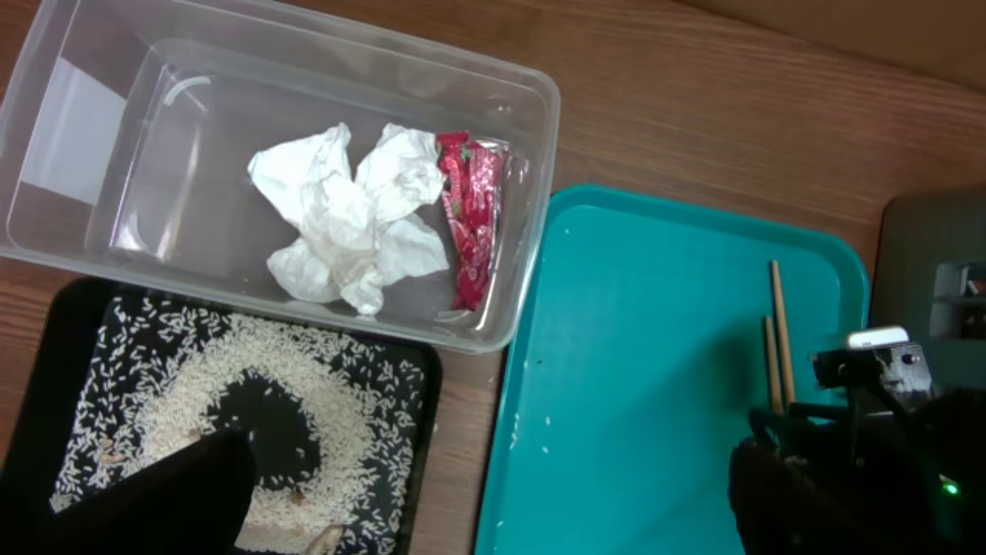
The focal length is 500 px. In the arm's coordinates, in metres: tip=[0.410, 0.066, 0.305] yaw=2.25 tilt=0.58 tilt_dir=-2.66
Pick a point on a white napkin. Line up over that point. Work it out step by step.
White napkin: pixel (367, 245)
Spot straight below the gripper: (442, 366)
Gap right in the image ≈ -0.058 m
Gap up in the image ≈ 0.088 m
Image right, in the arm's axes = (cos(yaw), sin(yaw)) = (cos(2.25), sin(2.25)) = (-0.628, 0.778)
Image up, in the arm's axes = (-sin(yaw), cos(yaw)) = (-0.778, -0.628)
Move = gap right * image right + gap up * image up = -0.058 * (-0.628, 0.778) + 0.088 * (-0.778, -0.628) = (-0.032, -0.100) m
Goal = tip + move = (0.410, 0.066) + (-0.032, -0.100) = (0.378, -0.034) m
Length of the move = sqrt((-0.032)^2 + (-0.100)^2) = 0.105 m
Already lined up (within 0.02 m)? 0.105 >= 0.02, so no
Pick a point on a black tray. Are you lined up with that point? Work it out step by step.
Black tray: pixel (36, 455)
Spot straight below the gripper: (442, 366)
Gap right in the image ≈ -0.286 m
Gap up in the image ≈ -0.065 m
Image right, in the arm's axes = (cos(yaw), sin(yaw)) = (cos(2.25), sin(2.25)) = (-0.628, 0.778)
Image up, in the arm's axes = (-sin(yaw), cos(yaw)) = (-0.778, -0.628)
Move = gap right * image right + gap up * image up = -0.286 * (-0.628, 0.778) + (-0.065) * (-0.778, -0.628) = (0.230, -0.182) m
Goal = tip + move = (0.410, 0.066) + (0.230, -0.182) = (0.640, -0.116) m
Length of the move = sqrt(0.230^2 + (-0.182)^2) = 0.293 m
Lined up (within 0.02 m)? 0.293 >= 0.02, so no
